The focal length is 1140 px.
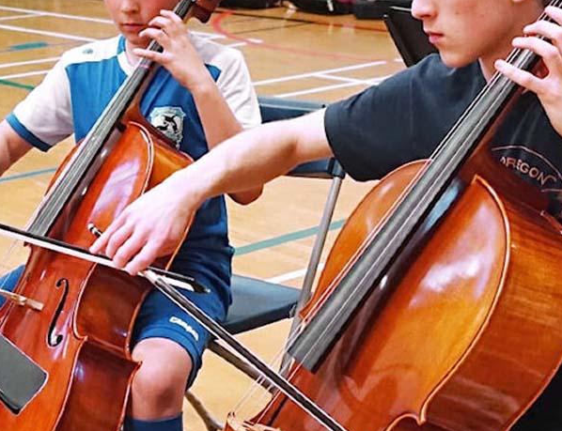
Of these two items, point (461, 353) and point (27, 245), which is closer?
point (461, 353)

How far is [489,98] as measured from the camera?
1.46 m

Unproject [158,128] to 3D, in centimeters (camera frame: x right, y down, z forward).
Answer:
(-24, -17, 222)

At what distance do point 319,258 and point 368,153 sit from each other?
1.02m

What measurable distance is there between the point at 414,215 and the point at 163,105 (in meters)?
0.89

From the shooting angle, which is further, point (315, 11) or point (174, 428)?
point (315, 11)

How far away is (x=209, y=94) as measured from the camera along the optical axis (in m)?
2.09

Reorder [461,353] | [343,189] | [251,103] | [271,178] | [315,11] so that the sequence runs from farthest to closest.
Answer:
[315,11] > [343,189] > [251,103] > [271,178] > [461,353]

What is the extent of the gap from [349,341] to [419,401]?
0.16m

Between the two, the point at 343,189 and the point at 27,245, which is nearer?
the point at 27,245

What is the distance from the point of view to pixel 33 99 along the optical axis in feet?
7.80

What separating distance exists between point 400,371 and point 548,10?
0.48m

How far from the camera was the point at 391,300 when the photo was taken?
1.51 metres

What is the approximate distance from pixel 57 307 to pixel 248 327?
456 millimetres

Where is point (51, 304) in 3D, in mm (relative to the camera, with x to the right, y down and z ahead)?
(-390, 151, 1952)

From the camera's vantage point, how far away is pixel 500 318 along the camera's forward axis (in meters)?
1.37

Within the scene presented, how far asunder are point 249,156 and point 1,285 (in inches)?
27.6

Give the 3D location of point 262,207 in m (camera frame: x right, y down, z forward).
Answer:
(-0.07, -0.03, 4.47)

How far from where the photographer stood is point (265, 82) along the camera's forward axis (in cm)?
663

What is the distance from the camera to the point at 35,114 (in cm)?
237

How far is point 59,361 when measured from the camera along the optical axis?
187 cm

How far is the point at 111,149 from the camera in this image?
2.10 meters

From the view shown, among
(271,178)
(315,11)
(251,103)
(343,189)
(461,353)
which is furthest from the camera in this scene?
(315,11)
